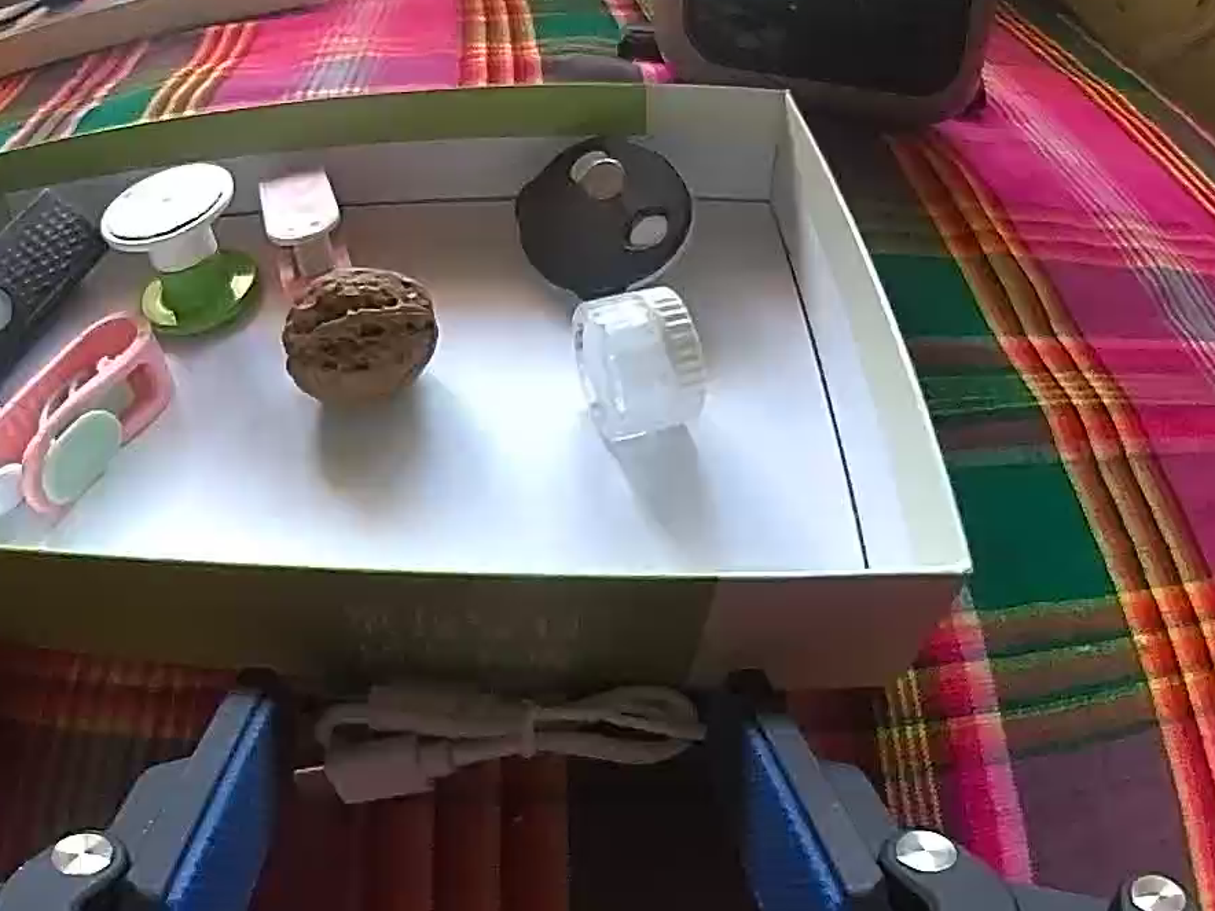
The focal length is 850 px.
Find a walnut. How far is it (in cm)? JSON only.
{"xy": [359, 335], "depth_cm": 16.1}
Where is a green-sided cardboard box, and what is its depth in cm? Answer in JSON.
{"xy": [458, 526], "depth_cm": 15.7}
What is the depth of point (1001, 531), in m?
0.147
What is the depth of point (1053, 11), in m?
0.372
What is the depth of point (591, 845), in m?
0.119
